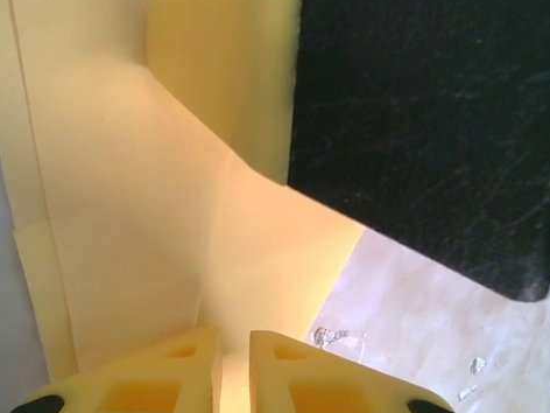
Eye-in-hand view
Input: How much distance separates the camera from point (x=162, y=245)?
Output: It's about 90 millimeters away.
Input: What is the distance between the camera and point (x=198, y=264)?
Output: The camera is 96 millimeters from point (x=198, y=264).
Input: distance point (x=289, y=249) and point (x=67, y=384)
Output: They're about 59 millimeters apart.
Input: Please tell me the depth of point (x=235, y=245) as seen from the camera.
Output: The camera is 102 millimeters from point (x=235, y=245).
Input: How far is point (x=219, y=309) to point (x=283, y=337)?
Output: ~21 millimeters
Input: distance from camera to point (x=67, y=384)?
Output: Somewhere near 66 millimeters.
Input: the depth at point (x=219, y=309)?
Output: The camera is 102 millimeters from point (x=219, y=309).
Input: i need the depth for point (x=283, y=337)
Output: Its depth is about 87 millimeters.
